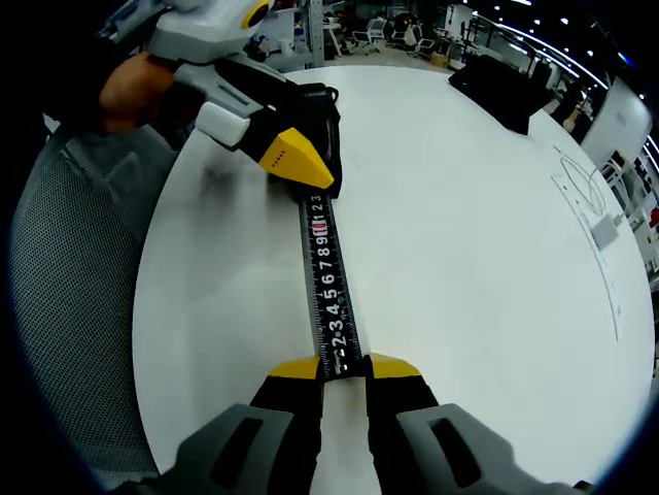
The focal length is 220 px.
Query: What does the tape measure measure across?
Result: Somewhere near 2.4 cm.
